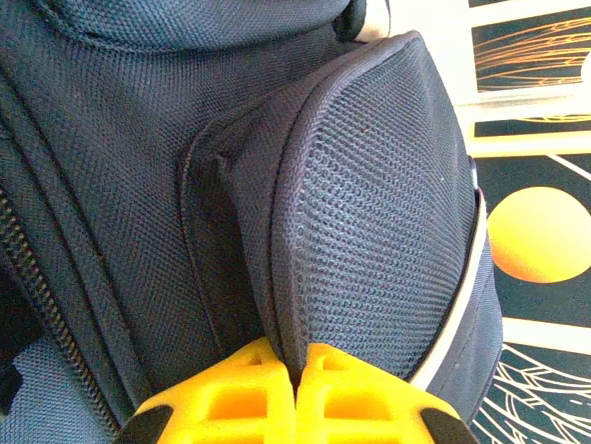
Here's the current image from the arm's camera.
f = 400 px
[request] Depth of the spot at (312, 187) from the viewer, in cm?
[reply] 8.9
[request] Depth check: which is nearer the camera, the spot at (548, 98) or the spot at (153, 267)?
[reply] spot at (153, 267)
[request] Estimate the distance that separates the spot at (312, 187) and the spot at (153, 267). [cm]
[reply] 4.4
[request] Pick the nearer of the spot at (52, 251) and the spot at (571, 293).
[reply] spot at (52, 251)
